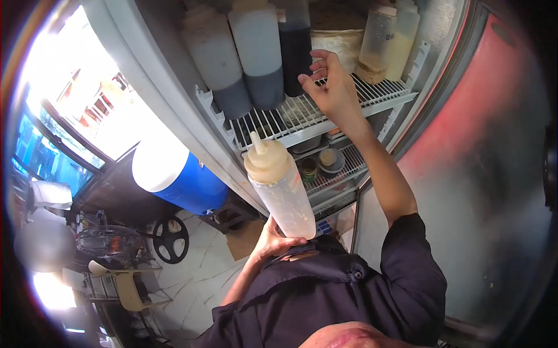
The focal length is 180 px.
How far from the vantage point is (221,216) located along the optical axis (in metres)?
1.456

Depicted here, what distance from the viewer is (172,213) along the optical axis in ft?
5.289

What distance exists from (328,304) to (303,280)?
0.059 m

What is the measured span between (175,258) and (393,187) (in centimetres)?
196.0

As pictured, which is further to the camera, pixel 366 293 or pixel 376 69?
pixel 376 69

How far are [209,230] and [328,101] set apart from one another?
1.556m

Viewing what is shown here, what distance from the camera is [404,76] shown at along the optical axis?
1.260 ft

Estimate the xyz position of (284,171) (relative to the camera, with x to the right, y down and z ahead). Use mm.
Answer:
(1, 2, 217)

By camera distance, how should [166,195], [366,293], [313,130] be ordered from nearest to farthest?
[366,293], [313,130], [166,195]

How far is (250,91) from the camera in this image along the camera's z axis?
343 mm

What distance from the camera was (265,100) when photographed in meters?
0.363

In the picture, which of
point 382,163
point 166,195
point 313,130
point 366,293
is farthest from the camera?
point 166,195

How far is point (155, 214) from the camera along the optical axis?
4.871ft

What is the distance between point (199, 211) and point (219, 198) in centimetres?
14.6

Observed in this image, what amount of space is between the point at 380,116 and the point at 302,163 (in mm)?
379

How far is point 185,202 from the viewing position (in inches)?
30.05

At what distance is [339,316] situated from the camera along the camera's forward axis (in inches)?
5.98

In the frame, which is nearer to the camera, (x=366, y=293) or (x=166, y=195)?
(x=366, y=293)

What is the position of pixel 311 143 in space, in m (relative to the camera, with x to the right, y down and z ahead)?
(0.110, -0.106, 0.720)

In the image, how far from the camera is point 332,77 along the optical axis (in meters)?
0.225

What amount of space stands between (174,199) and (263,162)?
2.211 feet

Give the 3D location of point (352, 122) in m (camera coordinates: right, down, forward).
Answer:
(0.097, -0.068, 0.236)
